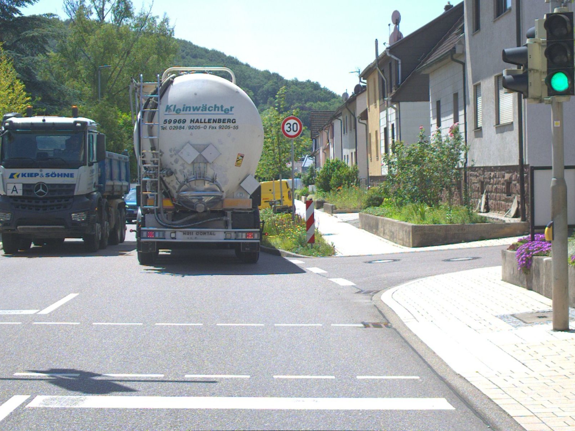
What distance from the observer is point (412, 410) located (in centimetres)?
877

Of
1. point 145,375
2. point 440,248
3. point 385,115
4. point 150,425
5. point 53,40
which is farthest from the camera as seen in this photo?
point 53,40

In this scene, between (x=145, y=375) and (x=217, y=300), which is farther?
(x=217, y=300)

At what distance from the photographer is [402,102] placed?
54.1 meters

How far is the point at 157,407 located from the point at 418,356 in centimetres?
352

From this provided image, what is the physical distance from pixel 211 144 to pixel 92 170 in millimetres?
8321

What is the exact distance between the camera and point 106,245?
1243 inches

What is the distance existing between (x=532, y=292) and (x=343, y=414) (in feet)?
26.8

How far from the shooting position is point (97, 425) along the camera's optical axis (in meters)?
8.14

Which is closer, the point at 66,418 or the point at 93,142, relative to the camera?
the point at 66,418

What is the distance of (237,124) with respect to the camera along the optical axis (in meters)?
23.0

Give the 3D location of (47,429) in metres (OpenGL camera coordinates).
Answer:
(-1.54, -1.36, -7.89)

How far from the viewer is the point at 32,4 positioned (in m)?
76.3

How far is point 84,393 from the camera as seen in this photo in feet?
30.5

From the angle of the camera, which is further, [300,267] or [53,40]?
[53,40]

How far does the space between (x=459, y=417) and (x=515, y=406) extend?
1.47 feet

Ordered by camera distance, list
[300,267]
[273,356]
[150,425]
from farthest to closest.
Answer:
[300,267] → [273,356] → [150,425]

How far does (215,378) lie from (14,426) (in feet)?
7.93

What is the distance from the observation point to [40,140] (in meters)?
30.9

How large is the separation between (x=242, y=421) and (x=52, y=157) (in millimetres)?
23104

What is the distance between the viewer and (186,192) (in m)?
23.2

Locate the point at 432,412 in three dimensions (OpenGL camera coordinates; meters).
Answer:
(1.02, -1.38, -8.71)

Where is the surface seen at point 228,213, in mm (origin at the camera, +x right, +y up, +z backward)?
(-1138, 44, -23674)
